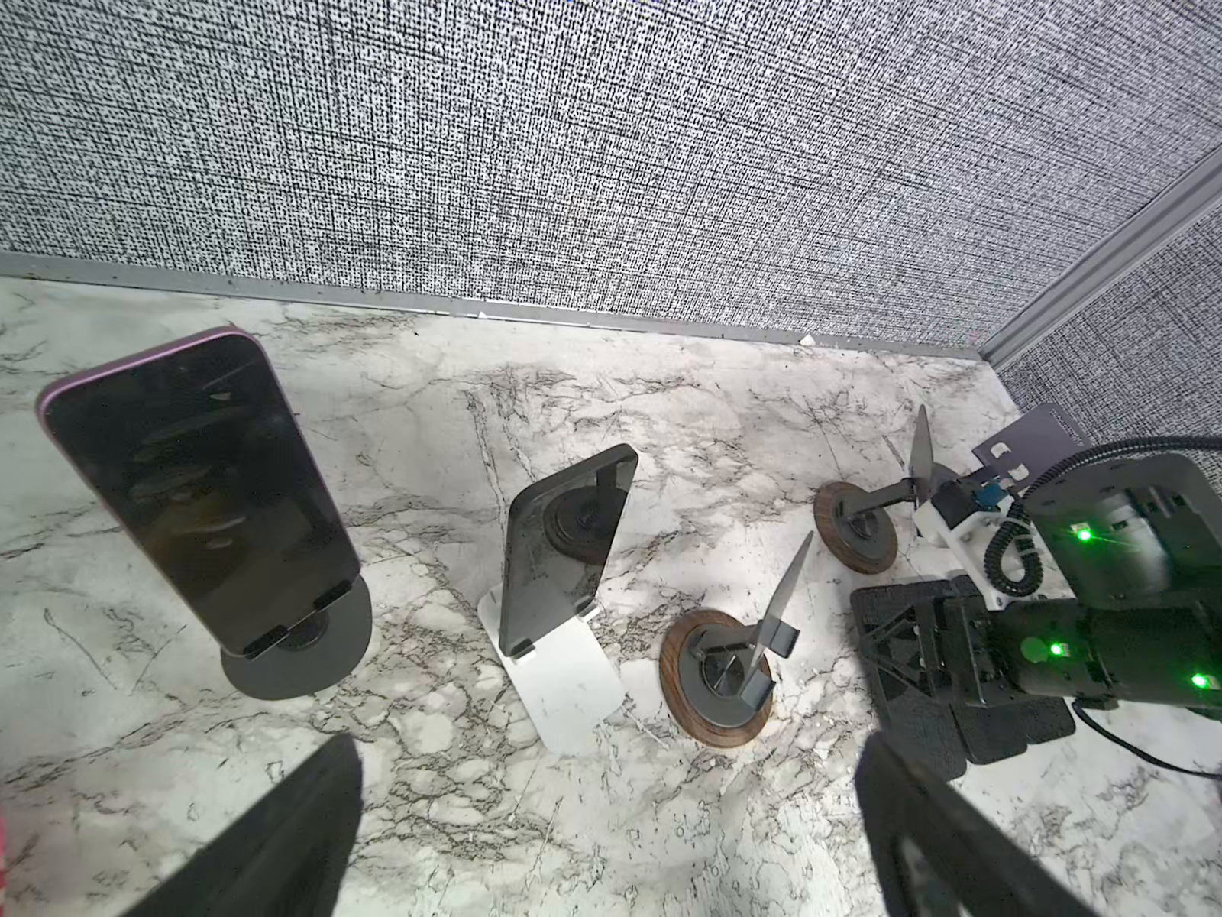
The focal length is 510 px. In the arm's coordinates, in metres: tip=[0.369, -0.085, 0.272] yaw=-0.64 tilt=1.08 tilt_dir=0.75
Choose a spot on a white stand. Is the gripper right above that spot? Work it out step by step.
White stand: pixel (567, 682)
Where the gripper would land: (465, 814)
Error right in the picture: about 0.058 m
Error up in the picture: about 0.072 m
Picture right, in the arm's axes = (cos(yaw), sin(yaw)) = (cos(-0.64), sin(-0.64)) = (0.802, -0.597)
Picture up, in the arm's axes = (-sin(yaw), cos(yaw)) = (0.597, 0.802)
Move = error right * picture right + error up * picture up = 0.058 * (0.802, -0.597) + 0.072 * (0.597, 0.802) = (0.089, 0.023) m
Target = tip + move = (0.369, -0.085) + (0.089, 0.023) = (0.458, -0.062) m
Distance to move = sqrt(0.089^2 + 0.023^2) = 0.092 m
Lined up (within 0.02 m)? 0.092 >= 0.02, so no
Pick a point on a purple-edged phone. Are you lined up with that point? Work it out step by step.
Purple-edged phone: pixel (176, 431)
Where the gripper would land: (465, 814)
Error right in the picture: about -0.141 m
Error up in the picture: about 0.114 m
Picture right, in the arm's axes = (cos(yaw), sin(yaw)) = (cos(-0.64), sin(-0.64)) = (0.802, -0.597)
Picture up, in the arm's axes = (-sin(yaw), cos(yaw)) = (0.597, 0.802)
Move = error right * picture right + error up * picture up = -0.141 * (0.802, -0.597) + 0.114 * (0.597, 0.802) = (-0.045, 0.176) m
Target = tip + move = (0.369, -0.085) + (-0.045, 0.176) = (0.324, 0.091) m
Distance to move = sqrt((-0.045)^2 + 0.176^2) = 0.182 m
Lined up (within 0.02 m)? 0.182 >= 0.02, so no
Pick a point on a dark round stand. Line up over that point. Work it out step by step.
Dark round stand: pixel (318, 654)
Where the gripper would land: (465, 814)
Error right in the picture: about -0.101 m
Error up in the picture: about 0.080 m
Picture right, in the arm's axes = (cos(yaw), sin(yaw)) = (cos(-0.64), sin(-0.64)) = (0.802, -0.597)
Picture up, in the arm's axes = (-sin(yaw), cos(yaw)) = (0.597, 0.802)
Move = error right * picture right + error up * picture up = -0.101 * (0.802, -0.597) + 0.080 * (0.597, 0.802) = (-0.033, 0.124) m
Target = tip + move = (0.369, -0.085) + (-0.033, 0.124) = (0.336, 0.039) m
Distance to move = sqrt((-0.033)^2 + 0.124^2) = 0.128 m
Lined up before the move (within 0.02 m)? 0.128 >= 0.02, so no
